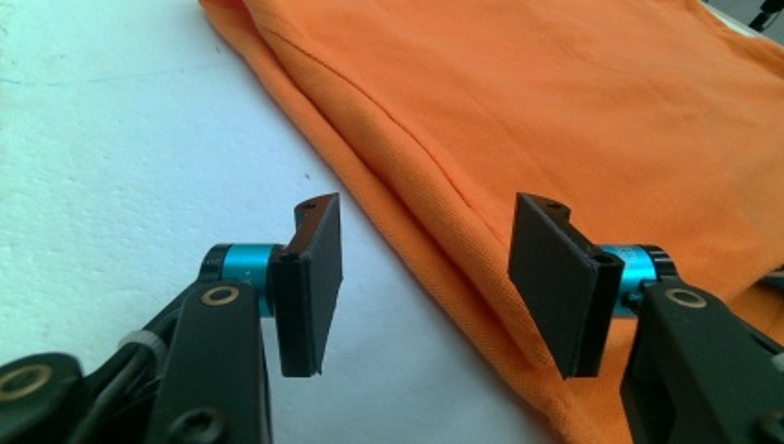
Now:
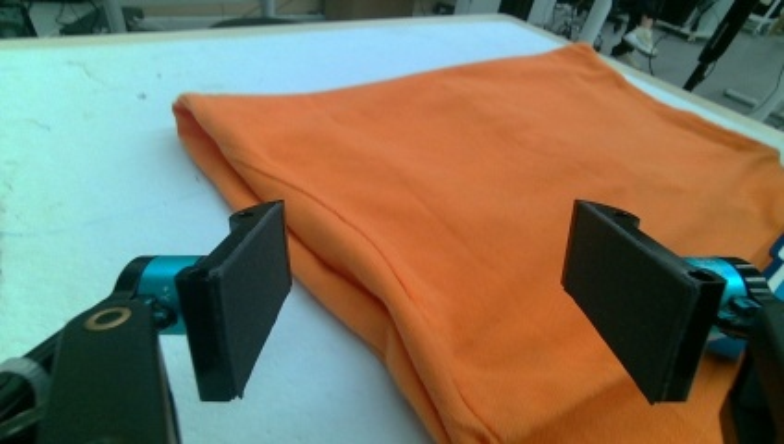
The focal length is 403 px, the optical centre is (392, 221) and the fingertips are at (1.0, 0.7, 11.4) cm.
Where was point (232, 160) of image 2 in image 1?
[264, 30]
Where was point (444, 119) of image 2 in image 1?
[500, 20]
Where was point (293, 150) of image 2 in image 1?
[334, 31]
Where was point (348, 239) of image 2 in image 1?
[396, 139]
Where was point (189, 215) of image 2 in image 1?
[209, 86]
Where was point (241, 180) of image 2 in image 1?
[273, 56]
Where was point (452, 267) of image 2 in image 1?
[511, 174]
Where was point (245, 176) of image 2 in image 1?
[278, 52]
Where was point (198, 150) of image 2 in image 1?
[223, 18]
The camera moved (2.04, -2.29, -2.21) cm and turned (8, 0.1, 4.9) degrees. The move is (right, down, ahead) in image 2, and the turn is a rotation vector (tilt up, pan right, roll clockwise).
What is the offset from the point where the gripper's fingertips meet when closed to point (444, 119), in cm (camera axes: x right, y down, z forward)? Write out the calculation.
Same point in image 1: (500, 20)
Lens distortion: small
With the camera's turn undone = (500, 20) rotated by (-8, -0.1, -4.9) degrees = (479, 78)
Shift in y = 78 - 119 = -41 px
Pixels from centre = 78 - 221 = -143 px
Depth = (focal length * move down - pixels from centre * move ahead) / shift = (403 * (-2.29) - (-143) * (-2.21)) / (-41) = (-922.87 - 316.03) / (-41) = -1238.9 / (-41) = 30.2 cm
Right of the camera = (x - centre x) * depth / focal length = (444 - 392) * 30.2 / 403 = 3.9 cm
Down from the camera = (y - centre y) * depth / focal length = (119 - 221) * 30.2 / 403 = -7.6 cm
From the fingertips = (right, down, depth) - fingertips = (3.9, -7.6, 30.2) - (1.0, 0.7, 11.4) = (2.9, -8.3, 18.8) cm
Between the fingers? no
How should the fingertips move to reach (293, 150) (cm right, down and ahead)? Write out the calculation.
Same point in image 1: (334, 31)
Lens distortion: small
With the camera's turn undone = (334, 31) rotated by (-8, -0.1, -4.9) degrees = (323, 101)
Shift in y = 101 - 150 = -49 px
Pixels from centre = 101 - 221 = -120 px
Depth = (focal length * move down - pixels from centre * move ahead) / shift = (403 * (-2.29) - (-120) * (-2.21)) / (-49) = (-922.87 - 265.2) / (-49) = -1188.07 / (-49) = 24.2 cm
Right of the camera = (x - centre x) * depth / focal length = (293 - 392) * 24.2 / 403 = -5.9 cm
Down from the camera = (y - centre y) * depth / focal length = (150 - 221) * 24.2 / 403 = -4.3 cm
From the fingertips = (right, down, depth) - fingertips = (-5.9, -4.3, 24.2) - (1.0, 0.7, 11.4) = (-6.9, -5.0, 12.8) cm
Between the fingers? no
